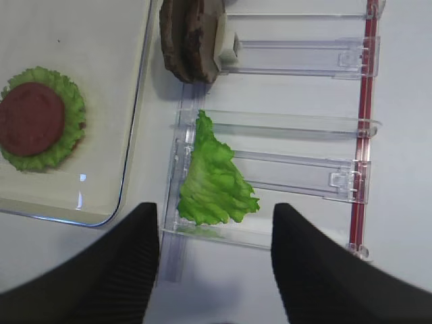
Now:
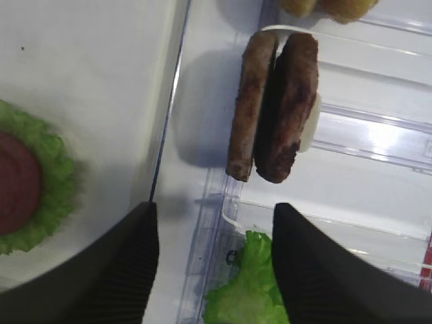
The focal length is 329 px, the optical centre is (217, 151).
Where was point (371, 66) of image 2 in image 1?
[286, 10]
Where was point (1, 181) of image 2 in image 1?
[39, 116]
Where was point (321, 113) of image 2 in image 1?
[254, 49]
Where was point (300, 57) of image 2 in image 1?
out of view
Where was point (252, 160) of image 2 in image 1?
[179, 54]
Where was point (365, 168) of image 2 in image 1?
[293, 82]
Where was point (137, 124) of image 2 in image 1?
[128, 77]
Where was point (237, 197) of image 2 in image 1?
hidden
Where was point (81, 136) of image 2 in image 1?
[92, 90]
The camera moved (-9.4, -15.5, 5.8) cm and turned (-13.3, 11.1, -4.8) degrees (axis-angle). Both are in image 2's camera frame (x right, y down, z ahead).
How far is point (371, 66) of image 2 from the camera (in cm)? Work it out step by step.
In image 1: (286, 10)
Lens distortion: small
Without the rotation = (286, 10) rotated by (13.3, -11.1, 4.8) degrees = (242, -82)
Disparity in y = -82 - 66 = -148 px
Pixels from centre = -82 - 151 = -233 px
Depth = (focal length · move down - pixels from centre · move ahead) / disparity = (329 · (-15.5) - (-233) · 5.8) / (-148) = (-5099.5 - (-1351.4)) / (-148) = -3748.1 / (-148) = 25.3 cm
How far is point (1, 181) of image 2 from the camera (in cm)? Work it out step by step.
In image 1: (39, 116)
Lens distortion: small
Without the rotation = (39, 116) rotated by (13.3, -11.1, 4.8) degrees = (-62, 2)
Disparity in y = 2 - 181 = -179 px
Pixels from centre = 2 - 151 = -149 px
Depth = (focal length · move down - pixels from centre · move ahead) / disparity = (329 · (-15.5) - (-149) · 5.8) / (-179) = (-5099.5 - (-864.2)) / (-179) = -4235.3 / (-179) = 23.7 cm
